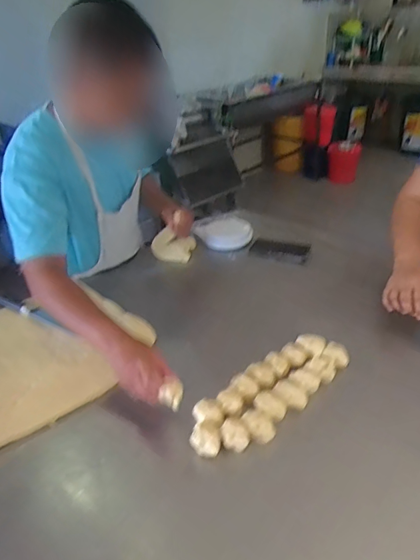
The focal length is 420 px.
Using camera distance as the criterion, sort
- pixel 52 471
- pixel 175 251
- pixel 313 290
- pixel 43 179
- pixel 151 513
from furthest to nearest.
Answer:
pixel 175 251 > pixel 313 290 > pixel 43 179 > pixel 52 471 > pixel 151 513

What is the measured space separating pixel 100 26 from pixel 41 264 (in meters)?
0.482

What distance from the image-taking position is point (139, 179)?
3.674 ft

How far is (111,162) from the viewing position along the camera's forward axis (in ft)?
3.272

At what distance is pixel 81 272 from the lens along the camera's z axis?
1.120 metres

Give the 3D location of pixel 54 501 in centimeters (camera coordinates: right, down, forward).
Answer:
(-23.5, 33.5, 63.6)

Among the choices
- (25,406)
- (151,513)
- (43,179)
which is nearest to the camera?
(151,513)

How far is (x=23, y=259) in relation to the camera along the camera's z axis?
842 millimetres

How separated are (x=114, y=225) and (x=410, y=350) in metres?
0.751

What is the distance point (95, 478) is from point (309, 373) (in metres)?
0.404

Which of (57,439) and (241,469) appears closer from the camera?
(241,469)

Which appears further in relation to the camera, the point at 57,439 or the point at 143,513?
the point at 57,439

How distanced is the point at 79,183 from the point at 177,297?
0.451 meters

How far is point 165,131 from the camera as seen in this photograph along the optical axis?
1.141 meters

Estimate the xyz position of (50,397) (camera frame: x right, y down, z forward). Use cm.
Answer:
(-29.6, 21.8, 78.0)

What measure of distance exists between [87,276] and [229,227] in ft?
1.448

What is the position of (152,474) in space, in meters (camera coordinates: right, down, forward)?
(-0.091, 0.306, 0.662)

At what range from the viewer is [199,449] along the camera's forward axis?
0.665 m

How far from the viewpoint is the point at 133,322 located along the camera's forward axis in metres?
0.949

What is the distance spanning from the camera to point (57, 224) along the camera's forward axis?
906 mm

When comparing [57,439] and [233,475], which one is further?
[57,439]

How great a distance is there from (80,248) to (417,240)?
783 mm

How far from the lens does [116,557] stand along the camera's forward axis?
554mm
